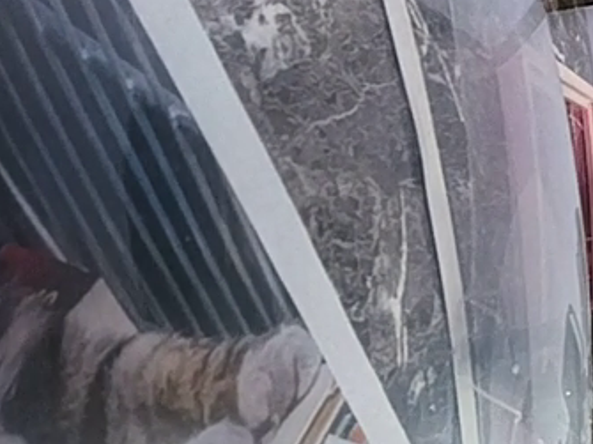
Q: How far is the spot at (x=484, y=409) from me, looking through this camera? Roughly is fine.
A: Looks like 13 in.
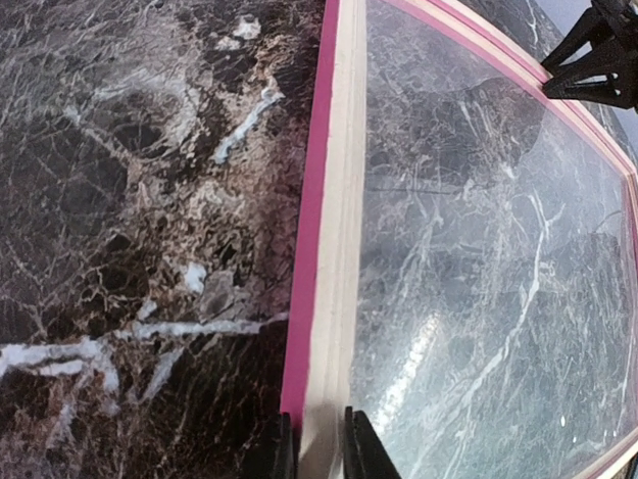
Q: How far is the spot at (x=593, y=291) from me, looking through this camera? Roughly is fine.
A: Looks like 9 in.
